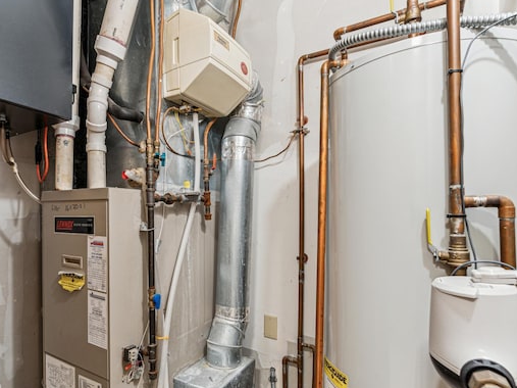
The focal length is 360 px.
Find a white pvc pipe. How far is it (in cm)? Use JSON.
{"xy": [98, 125], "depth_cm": 132.1}
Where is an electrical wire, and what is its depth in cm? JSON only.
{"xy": [12, 160], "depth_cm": 128.3}
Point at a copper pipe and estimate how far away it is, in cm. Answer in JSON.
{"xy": [207, 172], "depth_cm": 156.4}
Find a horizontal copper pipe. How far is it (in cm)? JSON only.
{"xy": [503, 222], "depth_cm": 84.5}
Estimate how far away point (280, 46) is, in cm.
172.9
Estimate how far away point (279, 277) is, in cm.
170.3
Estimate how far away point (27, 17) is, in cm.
107.6
